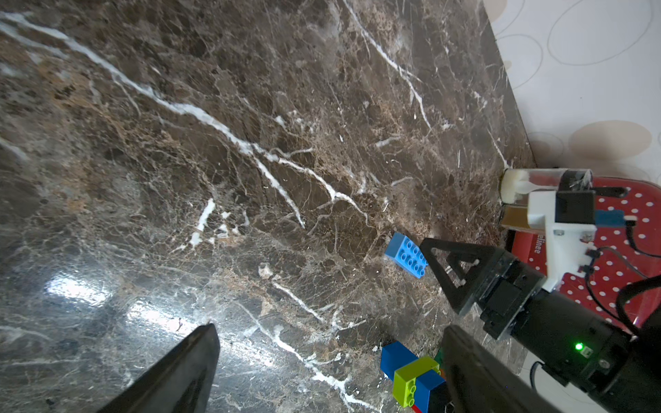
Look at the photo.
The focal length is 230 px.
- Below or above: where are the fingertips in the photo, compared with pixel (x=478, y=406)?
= above
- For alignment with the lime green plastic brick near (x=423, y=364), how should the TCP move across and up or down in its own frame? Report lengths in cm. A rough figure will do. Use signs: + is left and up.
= -13, -22
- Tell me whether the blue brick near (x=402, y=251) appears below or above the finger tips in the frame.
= above
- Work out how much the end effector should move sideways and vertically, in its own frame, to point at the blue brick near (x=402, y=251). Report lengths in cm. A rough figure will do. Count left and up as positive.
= -10, -10
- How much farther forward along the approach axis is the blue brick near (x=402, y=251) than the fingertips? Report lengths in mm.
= 180
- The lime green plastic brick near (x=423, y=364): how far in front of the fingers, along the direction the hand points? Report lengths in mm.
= 118
